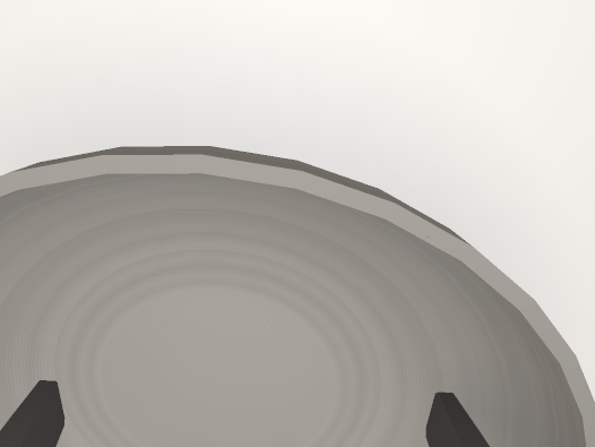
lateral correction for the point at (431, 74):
right
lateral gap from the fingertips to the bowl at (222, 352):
left: 8 millimeters
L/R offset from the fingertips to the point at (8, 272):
left: 59 millimeters
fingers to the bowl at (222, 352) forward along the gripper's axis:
20 millimeters
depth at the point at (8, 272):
130 millimeters
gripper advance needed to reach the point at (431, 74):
23 millimeters
